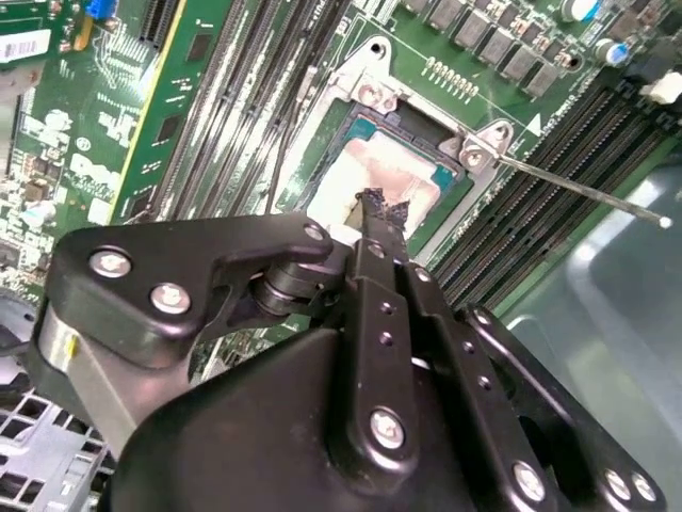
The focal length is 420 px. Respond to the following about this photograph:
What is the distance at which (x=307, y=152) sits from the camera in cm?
16.5

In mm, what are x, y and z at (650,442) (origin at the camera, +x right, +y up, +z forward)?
(95, -58, 128)

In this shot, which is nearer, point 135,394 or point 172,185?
point 135,394

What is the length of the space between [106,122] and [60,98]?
1.7 centimetres

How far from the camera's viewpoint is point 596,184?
170mm

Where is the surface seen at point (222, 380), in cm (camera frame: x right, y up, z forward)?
(-1.8, -2.0, 6.6)

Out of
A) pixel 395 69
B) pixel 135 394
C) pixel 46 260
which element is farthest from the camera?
pixel 46 260

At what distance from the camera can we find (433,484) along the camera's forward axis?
0.066m

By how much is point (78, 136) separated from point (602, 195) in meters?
0.185

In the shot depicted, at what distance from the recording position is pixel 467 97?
15.4 cm

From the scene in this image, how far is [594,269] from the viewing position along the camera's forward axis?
0.581 ft

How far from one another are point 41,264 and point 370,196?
16.0cm

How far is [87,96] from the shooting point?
15.7 centimetres

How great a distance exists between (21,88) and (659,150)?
22.3 cm

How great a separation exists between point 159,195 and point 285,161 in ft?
0.178

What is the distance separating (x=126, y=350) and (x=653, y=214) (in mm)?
113

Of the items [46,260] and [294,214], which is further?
[46,260]

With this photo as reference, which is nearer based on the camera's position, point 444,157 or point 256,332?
point 444,157

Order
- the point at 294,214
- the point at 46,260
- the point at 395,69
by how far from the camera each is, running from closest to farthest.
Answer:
the point at 294,214 → the point at 395,69 → the point at 46,260

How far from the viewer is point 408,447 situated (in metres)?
0.061

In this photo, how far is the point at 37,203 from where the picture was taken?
179 mm

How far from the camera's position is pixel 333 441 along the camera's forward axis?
0.205 ft

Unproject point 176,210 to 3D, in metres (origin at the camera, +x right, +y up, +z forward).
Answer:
(-0.068, 0.018, 0.178)
